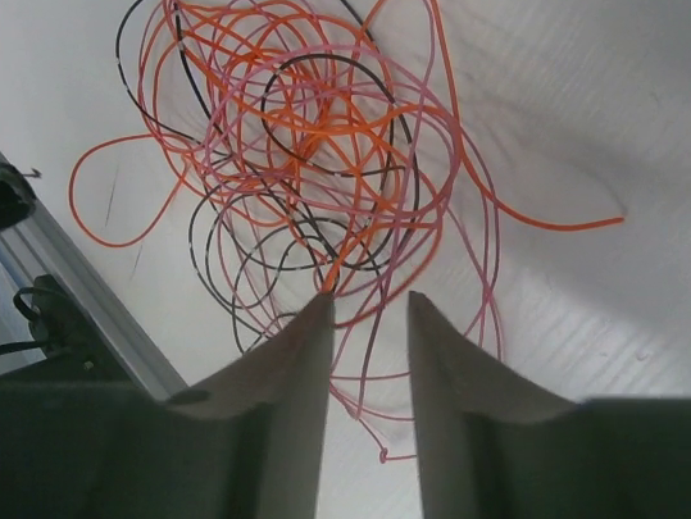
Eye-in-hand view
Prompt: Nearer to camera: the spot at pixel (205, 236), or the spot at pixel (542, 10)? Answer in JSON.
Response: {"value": "spot at pixel (542, 10)"}

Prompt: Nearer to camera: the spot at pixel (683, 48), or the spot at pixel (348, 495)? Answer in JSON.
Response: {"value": "spot at pixel (683, 48)"}

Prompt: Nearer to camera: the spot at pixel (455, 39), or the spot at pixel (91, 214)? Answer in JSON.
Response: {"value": "spot at pixel (455, 39)"}

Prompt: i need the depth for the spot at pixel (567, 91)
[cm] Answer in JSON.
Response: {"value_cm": 16.0}

